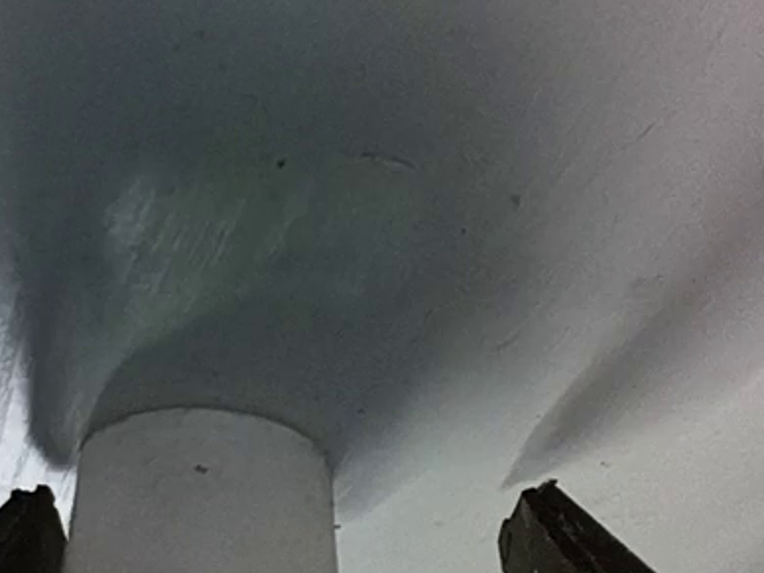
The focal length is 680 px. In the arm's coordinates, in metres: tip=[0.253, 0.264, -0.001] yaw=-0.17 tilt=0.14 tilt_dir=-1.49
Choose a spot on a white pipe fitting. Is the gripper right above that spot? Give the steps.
White pipe fitting: at (201, 532)
Spot straight below the gripper: (295, 491)
Error right in the image ≈ -0.012 m
Error up in the image ≈ 0.023 m, ignoring height (the point only appears below the landing spot because of the viewpoint)
Image right, in the arm's axes = (cos(yaw), sin(yaw)) = (cos(-0.17), sin(-0.17)) = (0.986, -0.169)
Image up, in the arm's axes = (-sin(yaw), cos(yaw)) = (0.169, 0.986)
Move = error right × image right + error up × image up = -0.012 × (0.986, -0.169) + 0.023 × (0.169, 0.986) = (-0.008, 0.025) m
Target = tip + move = (0.253, 0.264) + (-0.008, 0.025) = (0.245, 0.289) m
Length of the move = √((-0.008)² + 0.025²) = 0.026 m
Lined up (within 0.02 m)? 0.026 ≥ 0.02, so no
